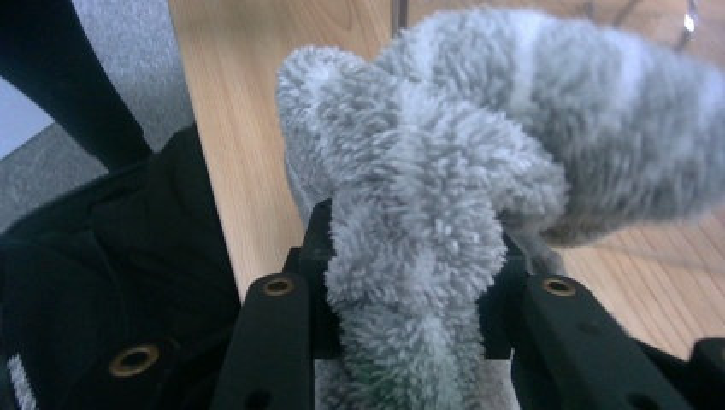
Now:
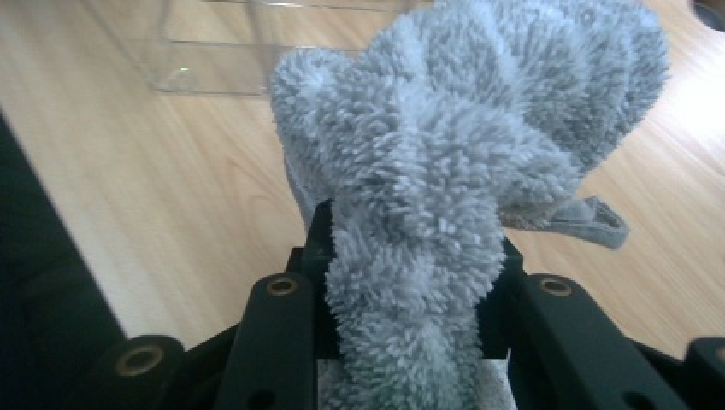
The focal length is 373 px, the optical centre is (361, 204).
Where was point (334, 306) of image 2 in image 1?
moved
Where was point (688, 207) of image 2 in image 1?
out of view
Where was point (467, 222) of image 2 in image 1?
moved
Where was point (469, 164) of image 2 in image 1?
moved
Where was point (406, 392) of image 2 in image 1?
moved
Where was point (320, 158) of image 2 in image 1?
moved
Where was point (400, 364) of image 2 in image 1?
moved
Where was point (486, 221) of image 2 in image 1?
moved
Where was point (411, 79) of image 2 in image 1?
moved
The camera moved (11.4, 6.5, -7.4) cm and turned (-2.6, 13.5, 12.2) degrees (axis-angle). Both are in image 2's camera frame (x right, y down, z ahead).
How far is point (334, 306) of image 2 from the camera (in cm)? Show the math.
Match in image 1: it moved, so can't triangulate
Depth ≈ 7.5 cm
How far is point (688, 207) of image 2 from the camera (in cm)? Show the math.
Match in image 1: out of view, so can't triangulate
Depth ≈ 26.0 cm
